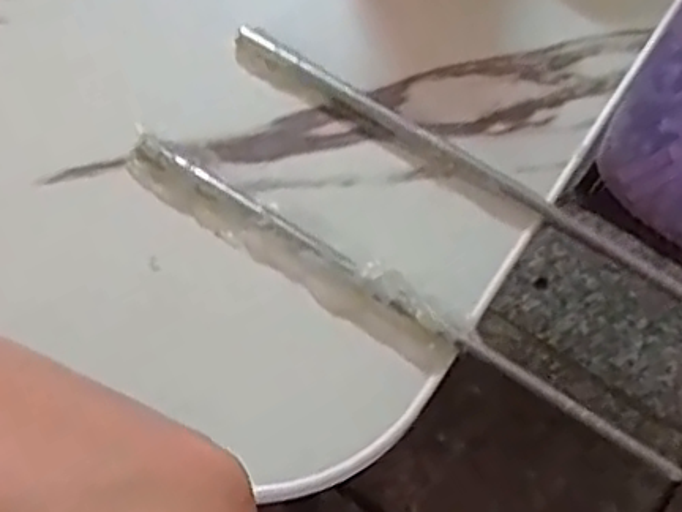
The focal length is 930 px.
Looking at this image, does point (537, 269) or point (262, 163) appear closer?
point (262, 163)

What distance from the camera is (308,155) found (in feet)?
0.96

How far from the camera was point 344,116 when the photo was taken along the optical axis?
298 mm

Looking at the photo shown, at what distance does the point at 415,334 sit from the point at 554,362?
0.77 metres

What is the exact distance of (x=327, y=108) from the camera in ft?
0.98

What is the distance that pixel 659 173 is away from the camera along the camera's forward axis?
69.2cm

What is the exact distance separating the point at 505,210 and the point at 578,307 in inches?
31.98

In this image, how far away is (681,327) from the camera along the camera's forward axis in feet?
3.46

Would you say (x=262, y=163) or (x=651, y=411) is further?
(x=651, y=411)

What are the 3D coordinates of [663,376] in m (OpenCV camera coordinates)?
(0.352, 0.132, 1.026)

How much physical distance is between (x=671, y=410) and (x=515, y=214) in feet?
2.65

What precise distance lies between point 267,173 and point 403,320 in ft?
0.21

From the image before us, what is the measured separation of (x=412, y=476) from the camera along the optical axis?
99.5 cm

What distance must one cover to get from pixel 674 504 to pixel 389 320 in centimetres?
81.4

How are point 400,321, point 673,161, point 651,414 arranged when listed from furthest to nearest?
point 651,414 → point 673,161 → point 400,321

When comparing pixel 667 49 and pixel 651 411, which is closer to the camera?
pixel 667 49

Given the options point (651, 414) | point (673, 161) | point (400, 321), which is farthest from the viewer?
point (651, 414)

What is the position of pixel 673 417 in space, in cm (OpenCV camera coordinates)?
(35.7, 17.4, 101.0)

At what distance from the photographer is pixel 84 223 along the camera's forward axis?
0.931ft

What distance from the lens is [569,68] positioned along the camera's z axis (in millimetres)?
305

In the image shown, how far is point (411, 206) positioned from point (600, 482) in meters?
0.79

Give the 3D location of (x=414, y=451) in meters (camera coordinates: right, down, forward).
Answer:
(0.079, 0.209, 1.003)

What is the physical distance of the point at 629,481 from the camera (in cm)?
99.0
